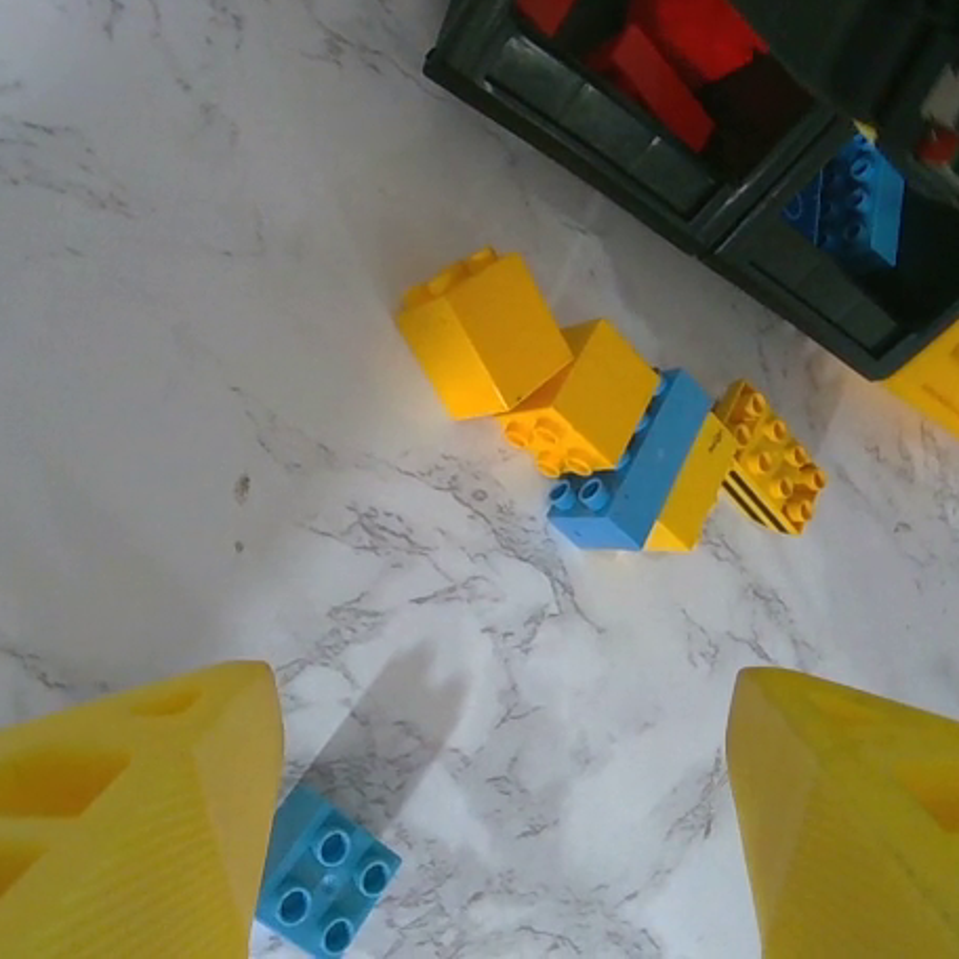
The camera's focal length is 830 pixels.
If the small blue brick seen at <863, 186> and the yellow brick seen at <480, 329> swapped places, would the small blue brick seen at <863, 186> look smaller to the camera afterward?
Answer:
no
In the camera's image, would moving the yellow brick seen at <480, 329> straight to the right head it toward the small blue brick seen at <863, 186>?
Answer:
yes
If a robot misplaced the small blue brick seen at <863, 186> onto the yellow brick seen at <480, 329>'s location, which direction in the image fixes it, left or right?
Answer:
right
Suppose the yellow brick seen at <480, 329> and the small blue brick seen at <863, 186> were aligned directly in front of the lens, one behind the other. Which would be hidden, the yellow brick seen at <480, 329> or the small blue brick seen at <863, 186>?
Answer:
the small blue brick
